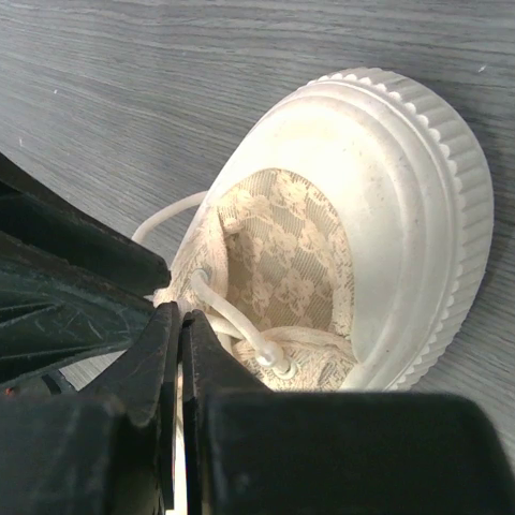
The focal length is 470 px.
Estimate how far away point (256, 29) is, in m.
0.20
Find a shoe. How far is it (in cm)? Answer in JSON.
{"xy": [330, 262], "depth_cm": 14.9}
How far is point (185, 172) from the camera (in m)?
0.25
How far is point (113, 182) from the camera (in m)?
0.29
